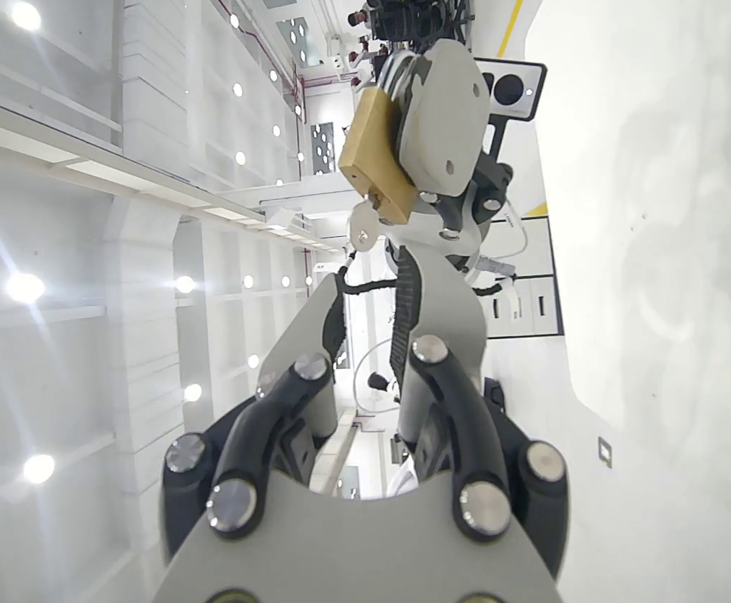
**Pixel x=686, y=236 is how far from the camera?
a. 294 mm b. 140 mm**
a

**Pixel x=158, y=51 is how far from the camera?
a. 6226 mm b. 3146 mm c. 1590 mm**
b

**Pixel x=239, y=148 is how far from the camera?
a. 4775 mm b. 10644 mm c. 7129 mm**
a

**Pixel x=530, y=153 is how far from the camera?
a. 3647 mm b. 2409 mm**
b

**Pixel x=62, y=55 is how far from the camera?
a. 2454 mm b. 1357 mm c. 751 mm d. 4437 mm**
a

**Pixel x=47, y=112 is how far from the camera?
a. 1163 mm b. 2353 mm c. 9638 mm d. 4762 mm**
b

